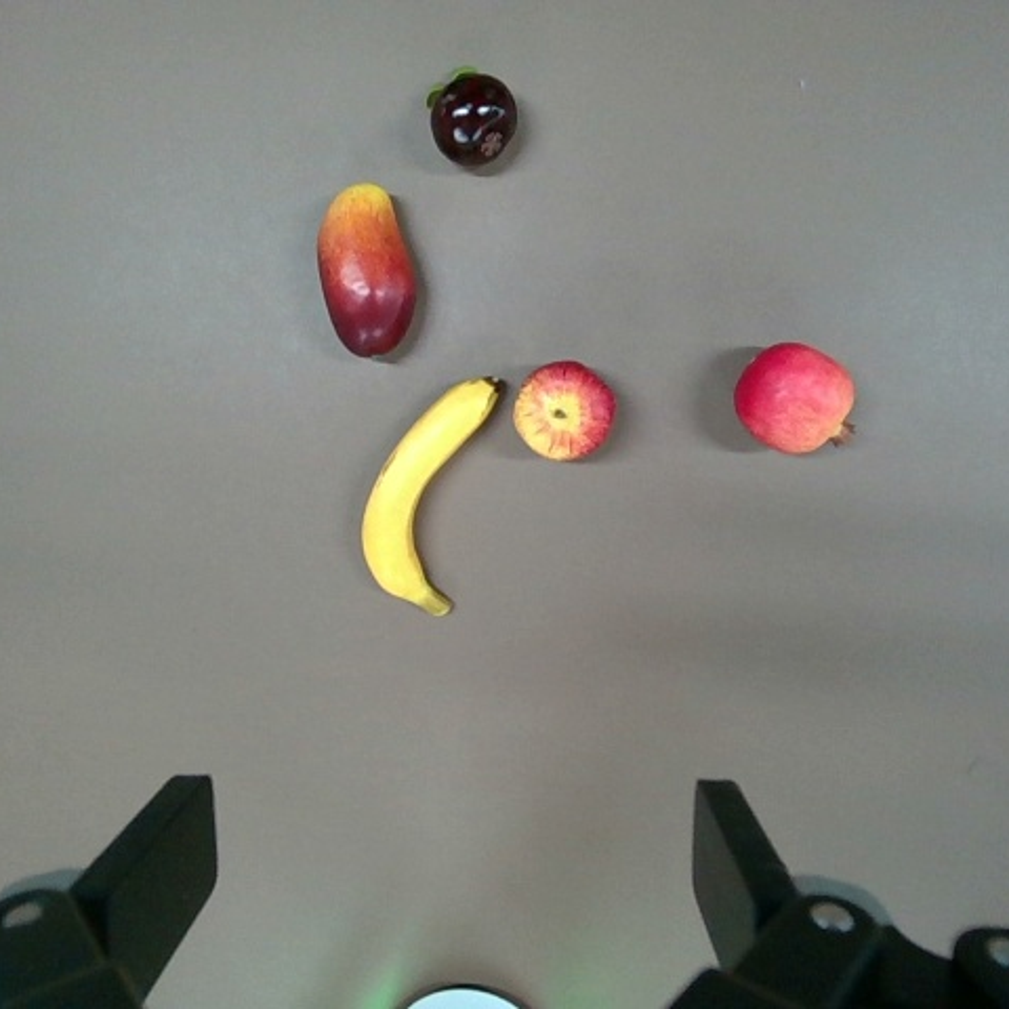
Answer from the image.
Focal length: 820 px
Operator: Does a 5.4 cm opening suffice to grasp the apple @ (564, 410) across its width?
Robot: No.
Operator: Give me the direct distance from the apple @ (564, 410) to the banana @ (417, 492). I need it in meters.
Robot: 0.133 m.
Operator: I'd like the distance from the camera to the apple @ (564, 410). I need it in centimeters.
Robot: 56.8 cm.
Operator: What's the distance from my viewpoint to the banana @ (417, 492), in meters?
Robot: 0.623 m.
